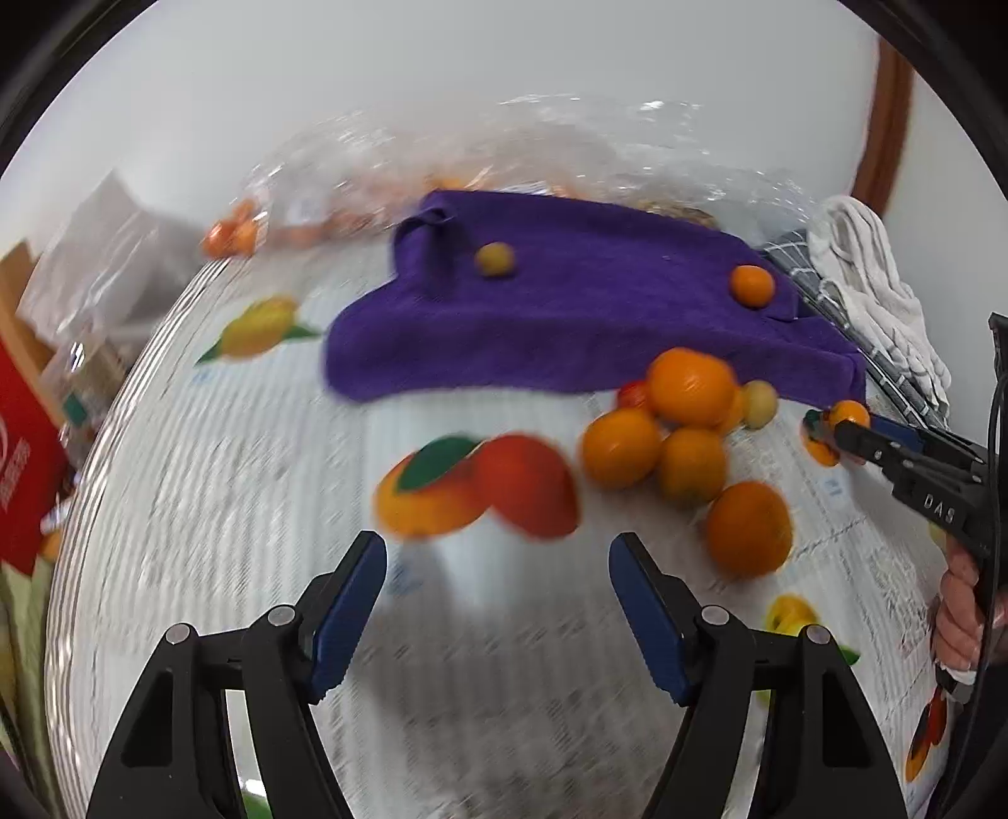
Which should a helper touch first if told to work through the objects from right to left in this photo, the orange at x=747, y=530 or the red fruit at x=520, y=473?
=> The orange.
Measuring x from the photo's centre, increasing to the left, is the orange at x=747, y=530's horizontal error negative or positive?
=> Negative.
